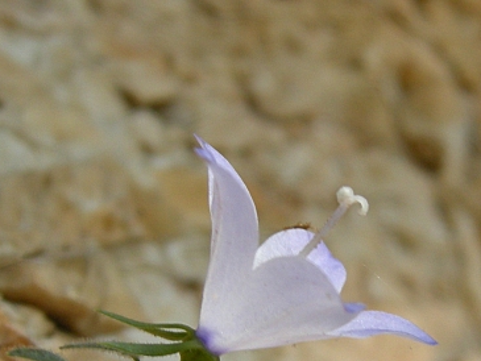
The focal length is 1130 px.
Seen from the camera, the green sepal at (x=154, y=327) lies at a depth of 0.111 m.
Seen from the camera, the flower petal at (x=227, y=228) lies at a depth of 0.110 m.
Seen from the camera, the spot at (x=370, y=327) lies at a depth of 0.112 m.
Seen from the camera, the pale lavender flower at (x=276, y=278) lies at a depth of 0.108 m.
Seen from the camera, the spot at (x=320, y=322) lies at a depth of 0.108 m.
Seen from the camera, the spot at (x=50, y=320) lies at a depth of 0.155 m.
